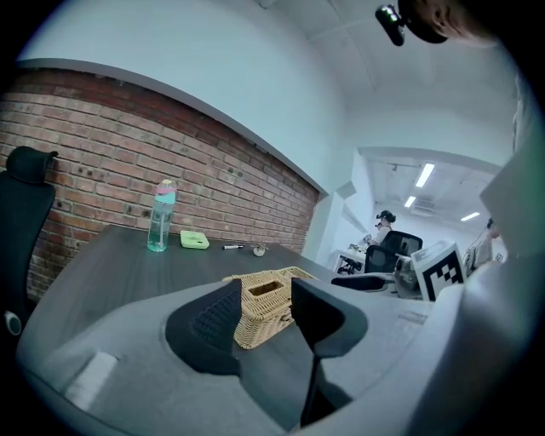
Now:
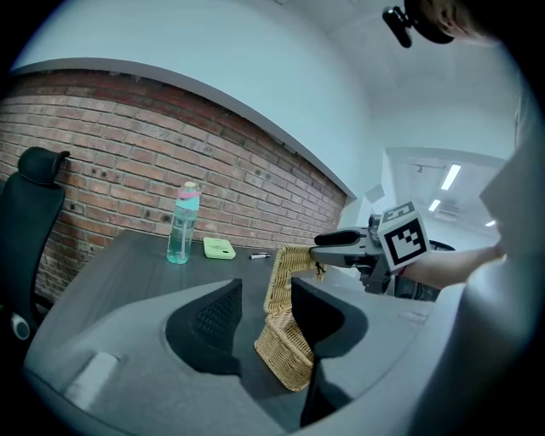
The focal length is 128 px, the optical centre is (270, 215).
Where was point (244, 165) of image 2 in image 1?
[218, 164]
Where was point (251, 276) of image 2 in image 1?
[224, 264]
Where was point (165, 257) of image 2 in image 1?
[146, 247]
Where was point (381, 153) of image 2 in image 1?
[352, 152]
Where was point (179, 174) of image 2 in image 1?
[158, 172]
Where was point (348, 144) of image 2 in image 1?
[319, 144]
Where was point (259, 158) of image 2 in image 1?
[232, 158]
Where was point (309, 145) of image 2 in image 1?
[278, 145]
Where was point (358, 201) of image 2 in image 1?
[330, 197]
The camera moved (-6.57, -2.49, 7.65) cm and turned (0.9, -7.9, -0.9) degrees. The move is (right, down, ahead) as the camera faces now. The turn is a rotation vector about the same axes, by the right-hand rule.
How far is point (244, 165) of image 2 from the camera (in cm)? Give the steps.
Same point in image 1: (218, 164)
Lens distortion: small
Corrected for the turn = (218, 164) rotated by (-0.9, 7.9, 0.9) degrees = (239, 168)
Disparity in x = 239 - 244 = -5 px, too small to triangulate
Estimated depth ~ 64.9 cm
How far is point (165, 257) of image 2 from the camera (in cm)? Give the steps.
Same point in image 1: (146, 247)
Lens distortion: too large to triangulate
Estimated depth ~ 36.3 cm
